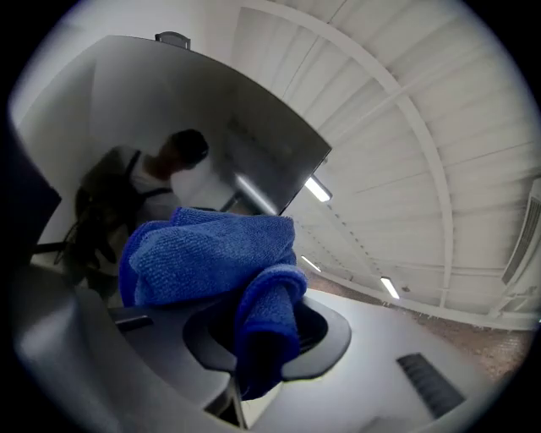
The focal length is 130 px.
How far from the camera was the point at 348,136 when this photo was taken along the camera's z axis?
0.987 metres

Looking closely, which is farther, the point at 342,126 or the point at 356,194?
the point at 356,194

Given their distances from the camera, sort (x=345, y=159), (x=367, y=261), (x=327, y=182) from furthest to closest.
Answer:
(x=367, y=261) → (x=327, y=182) → (x=345, y=159)

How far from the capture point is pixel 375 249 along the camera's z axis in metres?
1.940

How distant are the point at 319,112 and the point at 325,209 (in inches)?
60.59

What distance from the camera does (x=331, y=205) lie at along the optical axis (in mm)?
1983

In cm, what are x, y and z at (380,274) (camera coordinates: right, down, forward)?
(259.9, 137.9, 235.4)

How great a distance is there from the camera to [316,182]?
1.242 m

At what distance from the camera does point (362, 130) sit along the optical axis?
857 mm

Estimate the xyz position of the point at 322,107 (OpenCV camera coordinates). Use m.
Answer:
(0.464, -1.007, 0.921)

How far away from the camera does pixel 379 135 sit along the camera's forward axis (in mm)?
784

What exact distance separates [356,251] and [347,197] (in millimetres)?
1351

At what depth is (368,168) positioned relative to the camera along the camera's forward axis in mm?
1089

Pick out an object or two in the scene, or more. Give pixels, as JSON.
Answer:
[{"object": "cloth", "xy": [211, 254]}]

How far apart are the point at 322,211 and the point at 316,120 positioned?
4.806 ft

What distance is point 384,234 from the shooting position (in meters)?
1.570

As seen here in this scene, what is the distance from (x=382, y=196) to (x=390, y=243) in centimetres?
97.4

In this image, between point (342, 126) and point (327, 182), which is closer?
point (342, 126)
